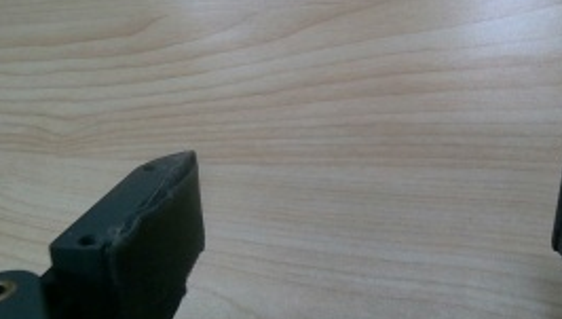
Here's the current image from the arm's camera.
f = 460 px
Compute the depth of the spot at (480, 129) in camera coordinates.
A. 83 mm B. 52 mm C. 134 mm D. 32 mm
C
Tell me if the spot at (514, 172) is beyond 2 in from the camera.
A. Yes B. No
A
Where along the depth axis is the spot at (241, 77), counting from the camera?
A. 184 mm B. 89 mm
A
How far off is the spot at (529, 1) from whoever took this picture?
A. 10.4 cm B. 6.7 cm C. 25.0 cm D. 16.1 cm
D
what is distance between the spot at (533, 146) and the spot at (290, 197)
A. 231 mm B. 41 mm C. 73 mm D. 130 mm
C
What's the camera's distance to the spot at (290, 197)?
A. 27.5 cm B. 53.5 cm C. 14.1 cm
C
